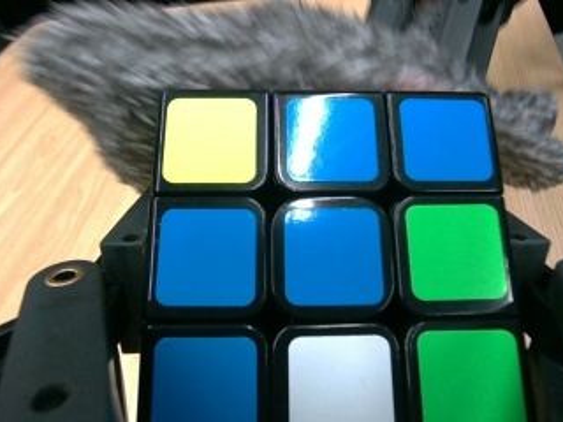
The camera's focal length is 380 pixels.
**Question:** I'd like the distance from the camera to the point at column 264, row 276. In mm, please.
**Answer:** 70 millimetres

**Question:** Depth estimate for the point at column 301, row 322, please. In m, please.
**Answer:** 0.068 metres

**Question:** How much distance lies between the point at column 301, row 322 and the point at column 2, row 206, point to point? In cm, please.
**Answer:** 32.4 centimetres

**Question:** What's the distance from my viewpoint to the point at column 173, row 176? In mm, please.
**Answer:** 73 millimetres

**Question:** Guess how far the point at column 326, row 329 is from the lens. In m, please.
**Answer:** 0.068 metres

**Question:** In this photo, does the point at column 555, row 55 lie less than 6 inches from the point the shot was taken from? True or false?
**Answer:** false

